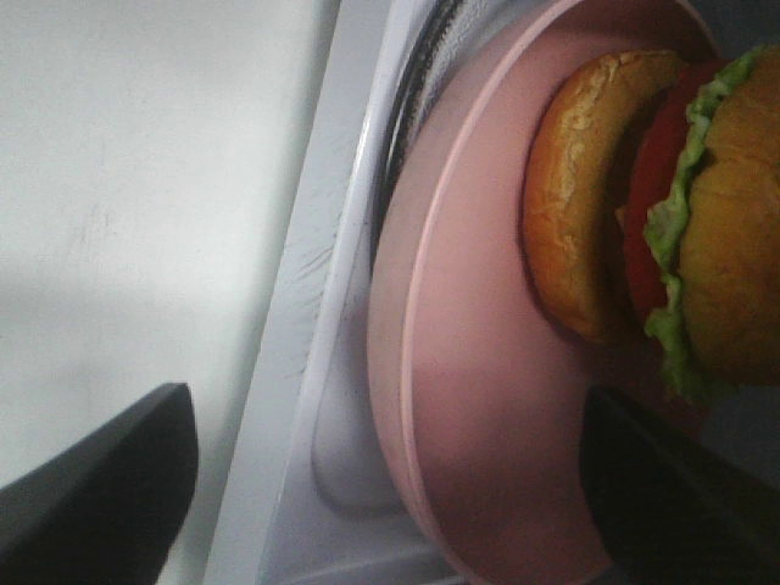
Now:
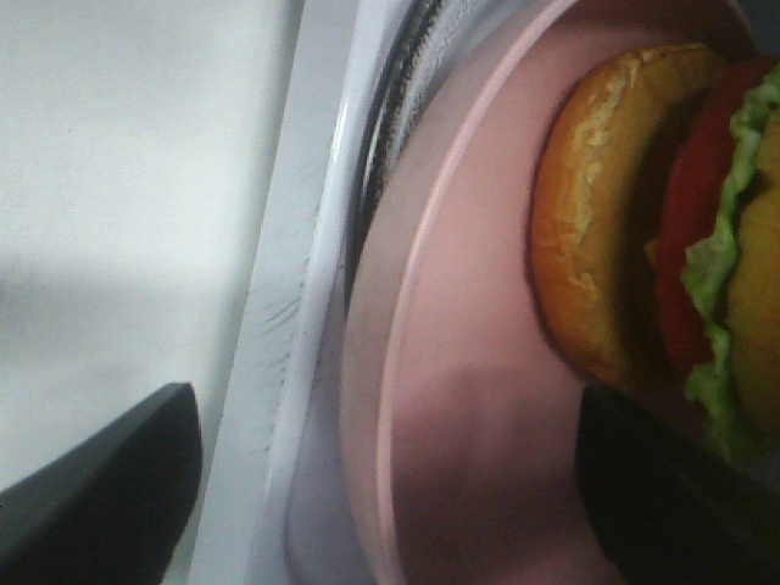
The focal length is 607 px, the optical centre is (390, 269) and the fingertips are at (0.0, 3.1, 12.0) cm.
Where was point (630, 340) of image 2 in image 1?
[603, 296]
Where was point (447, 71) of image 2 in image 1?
[460, 63]
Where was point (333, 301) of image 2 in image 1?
[360, 252]
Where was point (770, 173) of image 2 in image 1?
[717, 150]
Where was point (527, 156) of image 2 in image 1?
[522, 138]
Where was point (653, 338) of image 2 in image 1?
[621, 294]
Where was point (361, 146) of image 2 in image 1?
[388, 122]
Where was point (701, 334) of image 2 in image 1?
[658, 281]
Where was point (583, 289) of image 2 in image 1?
[564, 249]
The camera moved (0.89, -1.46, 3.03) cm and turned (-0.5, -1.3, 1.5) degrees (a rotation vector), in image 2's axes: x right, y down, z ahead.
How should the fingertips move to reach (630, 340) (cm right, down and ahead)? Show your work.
In image 1: (603, 296)
Lens distortion: small
Without the rotation = (603, 296) rotated by (0.5, 1.3, -1.5) degrees = (619, 285)
Disparity in y = 285 − 340 = -55 px
Pixels from centre = 285 − 269 = 16 px
Depth = (focal length × move down − pixels from centre × move ahead) ÷ disparity = (607 × (-1.46) − 16 × 3.03) ÷ (-55) = (-886.22 − 48.48) ÷ (-55) = -934.7 ÷ (-55) = 17.0 cm
Right of the camera = (x − centre x) × depth ÷ focal length = (630 − 390) × 17.0 ÷ 607 = 6.7 cm
Down from the camera = (y − centre y) × depth ÷ focal length = (340 − 269) × 17.0 ÷ 607 = 2.0 cm
Offset = (right, down, depth) − fingertips = (6.7, 2.0, 17.0) − (0.0, 3.1, 12.0) = (6.7, -1.1, 5.0) cm
Between the fingers? no
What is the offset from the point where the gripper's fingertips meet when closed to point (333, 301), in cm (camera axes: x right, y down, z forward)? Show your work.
In image 1: (360, 252)
Lens distortion: small
Without the rotation = (360, 252) rotated by (0.5, 1.3, -1.5) degrees = (373, 247)
Disparity in y = 247 − 301 = -54 px
Pixels from centre = 247 − 269 = -22 px
Depth = (focal length × move down − pixels from centre × move ahead) ÷ disparity = (607 × (-1.46) − (-22) × 3.03) ÷ (-54) = (-886.22 − (-66.66)) ÷ (-54) = -819.56 ÷ (-54) = 15.2 cm
Right of the camera = (x − centre x) × depth ÷ focal length = (333 − 390) × 15.2 ÷ 607 = -1.4 cm
Down from the camera = (y − centre y) × depth ÷ focal length = (301 − 269) × 15.2 ÷ 607 = 0.8 cm
Offset = (right, down, depth) − fingertips = (-1.4, 0.8, 15.2) − (0.0, 3.1, 12.0) = (-1.4, -2.3, 3.2) cm
Between the fingers? no
